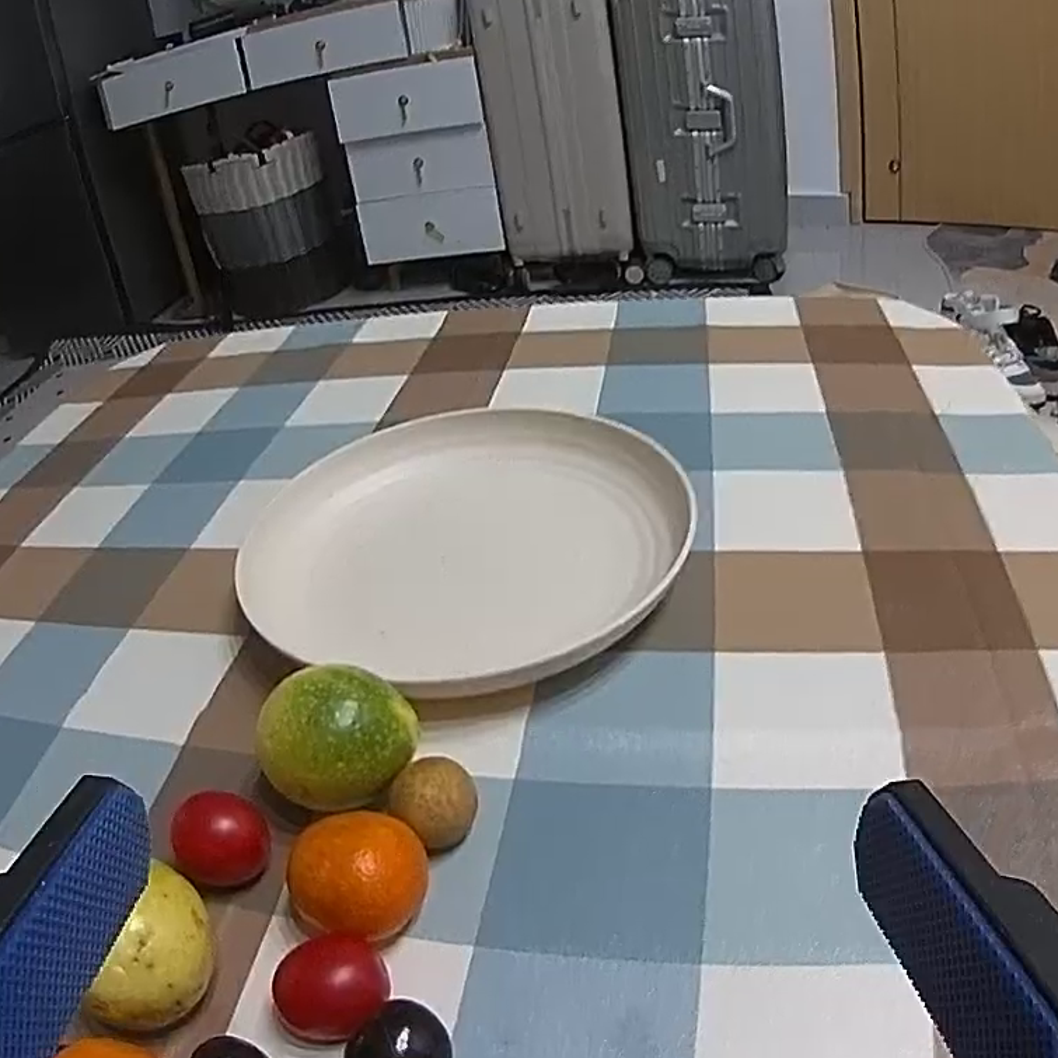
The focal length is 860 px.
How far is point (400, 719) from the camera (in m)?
0.27
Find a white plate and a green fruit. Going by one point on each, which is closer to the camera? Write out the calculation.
White plate: pixel (481, 550), depth ≈ 39.9 cm
Green fruit: pixel (334, 733), depth ≈ 26.2 cm
Compare the depths: 26.2 < 39.9
Answer: green fruit
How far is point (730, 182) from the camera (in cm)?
177.6
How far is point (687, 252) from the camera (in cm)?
190.1
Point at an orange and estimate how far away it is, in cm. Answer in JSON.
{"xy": [358, 873], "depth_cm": 22.8}
